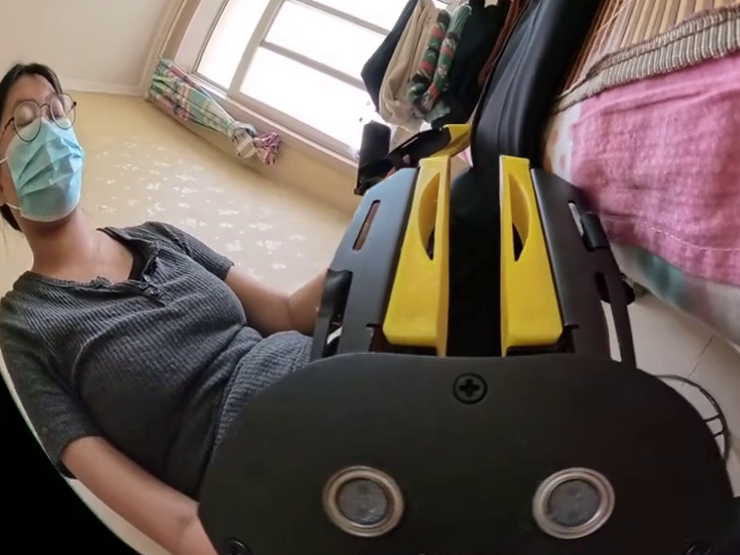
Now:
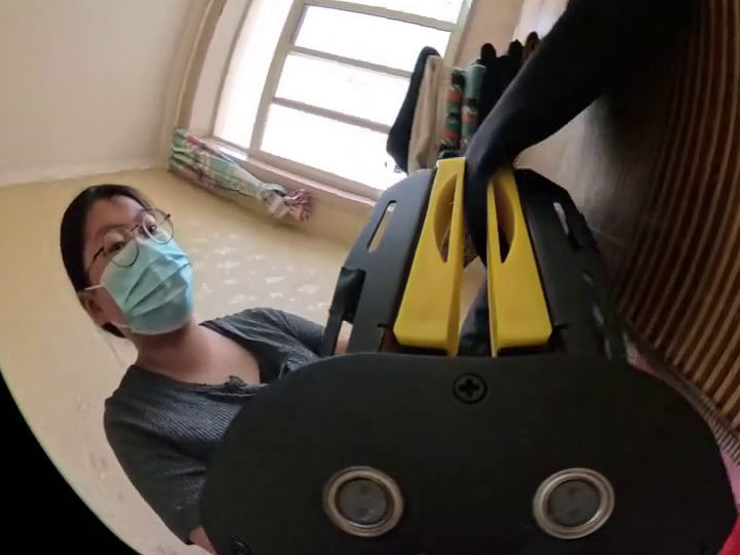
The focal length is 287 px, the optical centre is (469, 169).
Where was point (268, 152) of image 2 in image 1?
[247, 94]
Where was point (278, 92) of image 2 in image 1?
[268, 37]
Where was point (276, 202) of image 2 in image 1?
[245, 142]
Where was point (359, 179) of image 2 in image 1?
[332, 132]
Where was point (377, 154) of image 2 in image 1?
[353, 109]
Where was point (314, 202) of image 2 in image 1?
[283, 147]
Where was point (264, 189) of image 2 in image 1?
[236, 127]
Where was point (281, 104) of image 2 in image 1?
[269, 48]
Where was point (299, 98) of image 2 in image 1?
[287, 46]
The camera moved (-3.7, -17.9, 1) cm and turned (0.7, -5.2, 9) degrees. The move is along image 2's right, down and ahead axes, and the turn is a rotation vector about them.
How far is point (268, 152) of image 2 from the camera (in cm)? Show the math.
Same point in image 1: (247, 94)
Lens distortion: too large to triangulate
Estimated depth ~ 209.3 cm
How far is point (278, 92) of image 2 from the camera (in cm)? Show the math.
Same point in image 1: (268, 37)
Lens distortion: too large to triangulate
Estimated depth ~ 210.5 cm
